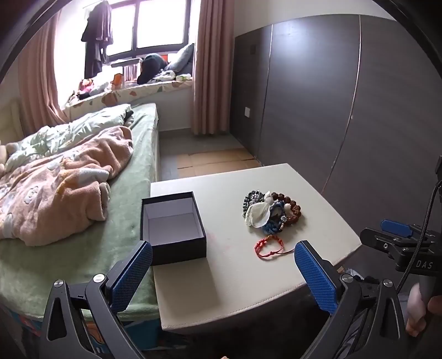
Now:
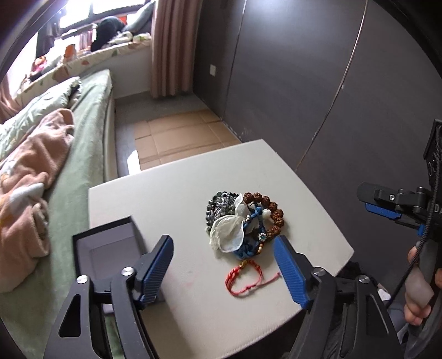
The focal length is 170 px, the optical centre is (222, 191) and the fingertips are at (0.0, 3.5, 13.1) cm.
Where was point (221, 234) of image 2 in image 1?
[254, 215]
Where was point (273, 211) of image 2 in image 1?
[292, 205]
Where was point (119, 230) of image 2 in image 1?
[179, 203]
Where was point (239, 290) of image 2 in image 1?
[265, 254]
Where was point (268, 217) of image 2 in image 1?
[288, 209]
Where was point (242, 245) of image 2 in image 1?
[268, 222]
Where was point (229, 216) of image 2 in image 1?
[259, 203]
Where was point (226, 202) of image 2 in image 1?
[258, 196]
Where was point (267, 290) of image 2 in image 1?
[287, 257]
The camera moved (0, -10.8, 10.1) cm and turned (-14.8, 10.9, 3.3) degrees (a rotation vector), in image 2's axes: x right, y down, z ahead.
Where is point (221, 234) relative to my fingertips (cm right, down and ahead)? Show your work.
Same point in image 1: (254, 215)
Lens distortion: small
With the camera's turn undone = (254, 215) rotated by (14.8, -10.9, -3.3) degrees = (221, 170)
Parallax in y = 170 - 234 = -64 px
Pixels from centre = 170 - 191 = -21 px
Depth = (focal length · move down - pixels from centre · move ahead) / parallax = (170 · (-10.8) - (-21) · 10.1) / (-64) = (-1836 - (-212.1)) / (-64) = -1623.9 / (-64) = 25.4 cm
Right of the camera ≈ -0.1 cm
Down from the camera ≈ 6.6 cm
Offset = (right, down, depth) - fingertips = (-0.1, 6.6, 25.4) - (0.0, 3.5, 13.1) = (-0.1, 3.1, 12.3) cm
Would closing now pinch that exact spot? no
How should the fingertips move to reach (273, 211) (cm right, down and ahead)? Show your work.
Same point in image 1: (292, 205)
Lens distortion: small
With the camera's turn undone = (292, 205) rotated by (14.8, -10.9, -3.3) degrees = (257, 158)
Parallax in y = 158 - 211 = -53 px
Pixels from centre = 158 - 191 = -33 px
Depth = (focal length · move down - pixels from centre · move ahead) / parallax = (170 · (-10.8) - (-33) · 10.1) / (-53) = (-1836 - (-333.3)) / (-53) = -1502.7 / (-53) = 28.4 cm
Right of the camera ≈ 8.8 cm
Down from the camera ≈ 3.3 cm
Offset = (right, down, depth) - fingertips = (8.8, 3.3, 28.4) - (0.0, 3.5, 13.1) = (8.8, -0.2, 15.3) cm
Would closing now pinch that exact spot? no
